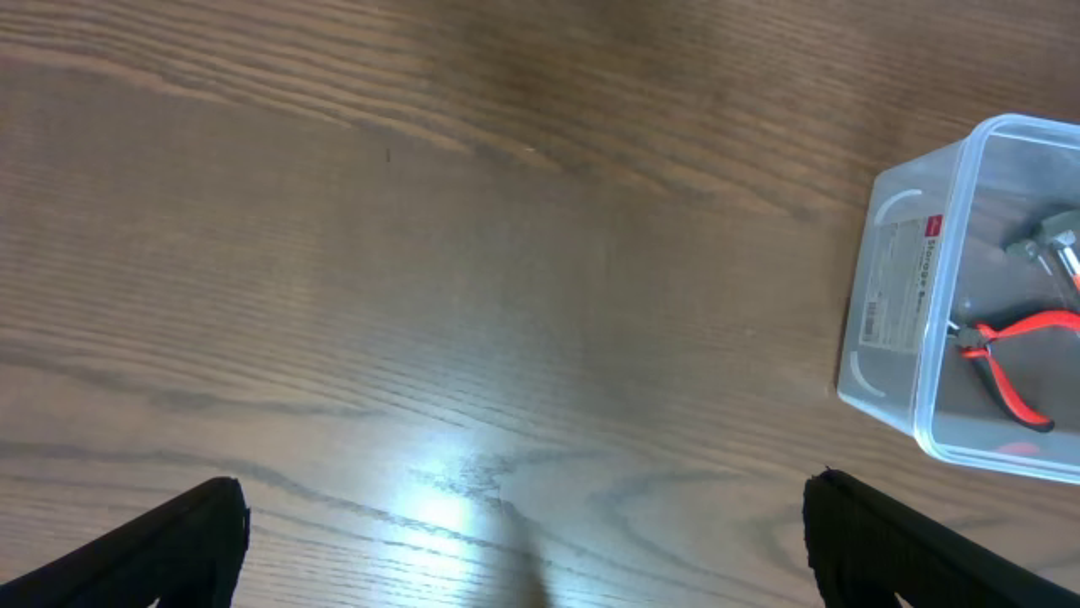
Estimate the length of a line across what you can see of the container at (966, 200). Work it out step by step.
Physical span ≈ 17.2 cm
Opposite edges: (959, 142), (959, 463)
Span in the image = 463 - 142 = 321 px
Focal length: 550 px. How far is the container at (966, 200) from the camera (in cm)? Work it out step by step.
Distance from the camera = focal length * physical span / span in the image = 550 * 17.2 / 321 = 29.5 cm
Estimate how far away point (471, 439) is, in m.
0.375
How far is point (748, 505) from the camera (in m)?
0.390
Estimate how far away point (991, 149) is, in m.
0.323
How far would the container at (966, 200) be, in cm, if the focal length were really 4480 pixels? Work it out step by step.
Distance from the camera = focal length * physical span / span in the image = 4480 * 17.2 / 321 = 240.0 cm
